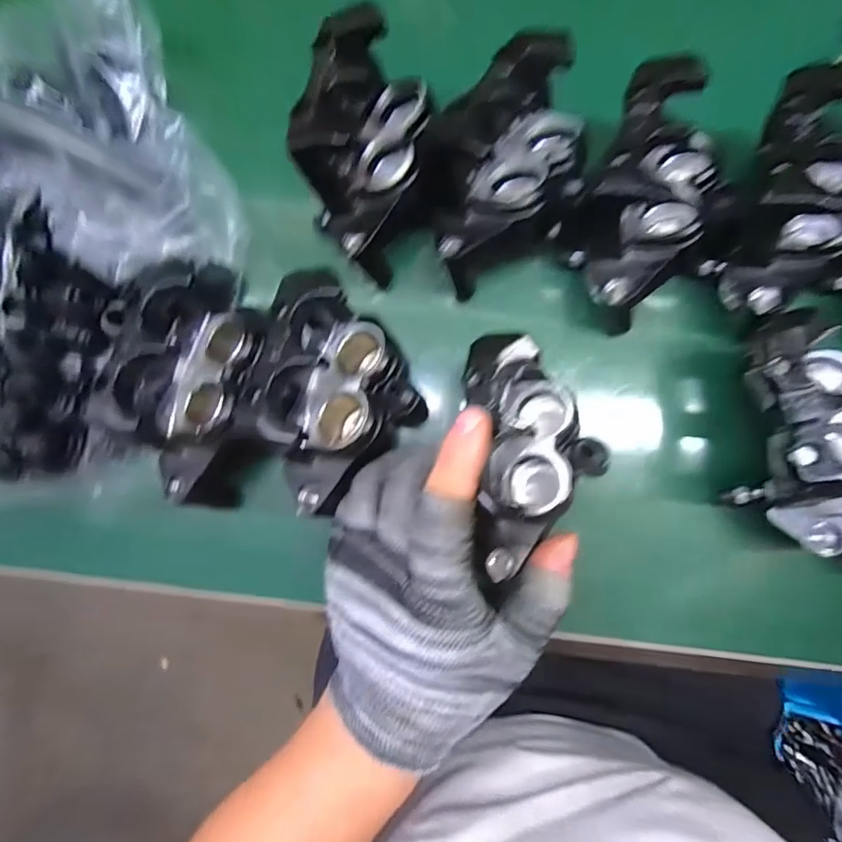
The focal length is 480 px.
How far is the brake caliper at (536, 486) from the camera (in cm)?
22.7
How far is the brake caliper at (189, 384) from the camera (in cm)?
23.3
